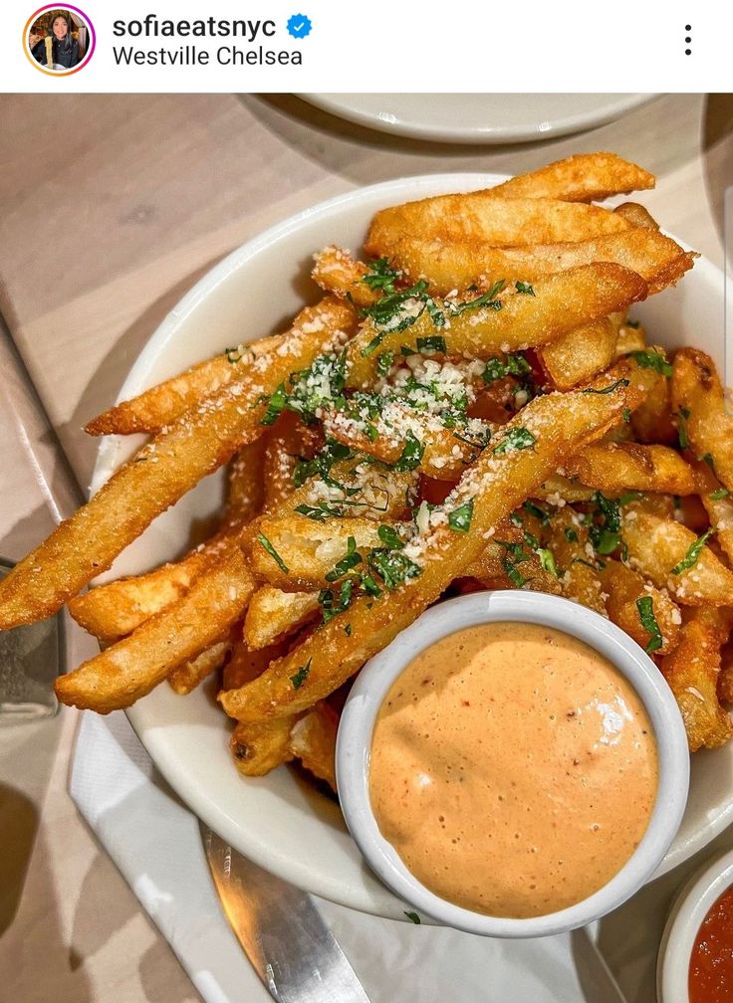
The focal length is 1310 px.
1. From end to end, how long is the french fry seen at <433, 552>? A rough figure will do.
0.10 m
2. Tell me how wide the creamy dipping sauce seen at <512, 769> is. A rough figure will do.
0.06 m
3. For a 0.34 m opening, is the white bowl rim seen at <111, 463> narrow enough?
Yes
4. Measure the width of the white ramekin seen at <520, 614> from the image. A rough figure will do.
0.07 m
